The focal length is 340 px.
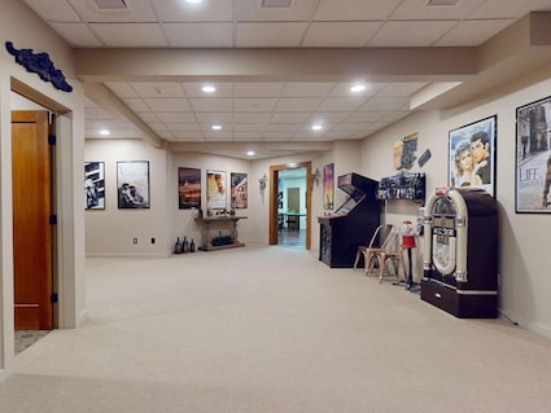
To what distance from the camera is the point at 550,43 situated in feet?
9.97

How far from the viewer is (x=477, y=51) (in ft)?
11.7

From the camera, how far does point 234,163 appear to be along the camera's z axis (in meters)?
9.94

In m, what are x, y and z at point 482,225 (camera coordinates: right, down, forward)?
(2.14, 0.21, 4.00)

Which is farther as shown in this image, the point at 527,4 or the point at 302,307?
the point at 302,307

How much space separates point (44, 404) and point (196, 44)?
3066 millimetres

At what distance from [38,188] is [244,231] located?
7325mm

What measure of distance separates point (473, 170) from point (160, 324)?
3958 millimetres

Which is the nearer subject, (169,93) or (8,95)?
(8,95)

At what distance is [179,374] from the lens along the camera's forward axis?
2.38 m

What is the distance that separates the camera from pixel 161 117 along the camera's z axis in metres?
5.38

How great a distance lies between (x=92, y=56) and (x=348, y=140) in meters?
5.73

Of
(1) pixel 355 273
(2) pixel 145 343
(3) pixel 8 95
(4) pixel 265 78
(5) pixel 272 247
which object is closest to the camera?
(3) pixel 8 95

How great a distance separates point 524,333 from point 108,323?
13.2 ft

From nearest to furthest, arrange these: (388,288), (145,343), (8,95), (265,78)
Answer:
(8,95) → (145,343) → (265,78) → (388,288)

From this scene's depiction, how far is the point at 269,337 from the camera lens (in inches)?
124

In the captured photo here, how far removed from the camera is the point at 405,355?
2929mm

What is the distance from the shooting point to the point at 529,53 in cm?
321

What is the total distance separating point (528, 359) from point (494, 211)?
156 cm

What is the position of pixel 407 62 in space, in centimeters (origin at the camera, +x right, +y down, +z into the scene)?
(122, -137, 351)

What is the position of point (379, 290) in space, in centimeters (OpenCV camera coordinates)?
(141, 119, 510)

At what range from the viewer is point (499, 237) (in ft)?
13.3
